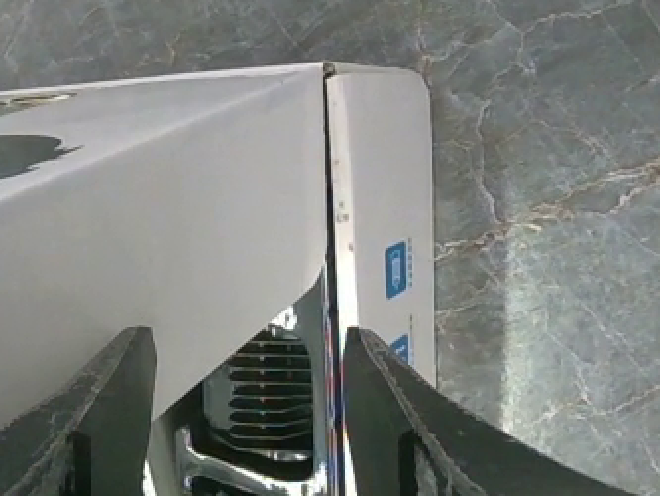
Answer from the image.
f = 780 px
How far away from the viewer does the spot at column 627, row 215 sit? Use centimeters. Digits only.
23.6

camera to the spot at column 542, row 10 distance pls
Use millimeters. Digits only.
237

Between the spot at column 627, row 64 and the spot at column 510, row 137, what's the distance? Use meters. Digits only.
0.039

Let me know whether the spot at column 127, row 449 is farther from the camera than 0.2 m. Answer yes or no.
no

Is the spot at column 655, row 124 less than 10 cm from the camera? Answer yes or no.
no

